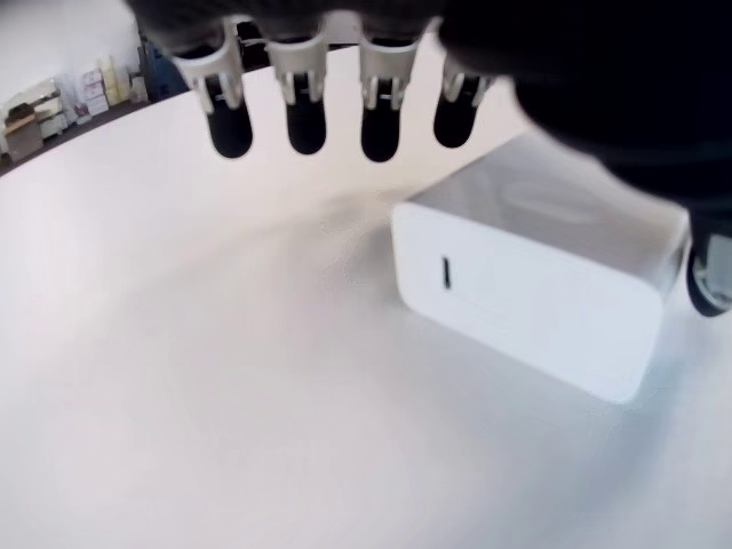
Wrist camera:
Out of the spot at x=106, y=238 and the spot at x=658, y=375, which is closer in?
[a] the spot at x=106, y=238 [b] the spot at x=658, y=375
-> b
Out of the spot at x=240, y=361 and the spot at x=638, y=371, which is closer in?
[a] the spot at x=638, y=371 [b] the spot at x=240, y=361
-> a
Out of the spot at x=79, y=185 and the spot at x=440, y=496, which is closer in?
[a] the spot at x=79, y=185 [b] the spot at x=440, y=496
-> b
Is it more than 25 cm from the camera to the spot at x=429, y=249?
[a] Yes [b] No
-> b
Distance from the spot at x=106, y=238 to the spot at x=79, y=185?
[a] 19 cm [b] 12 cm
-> b
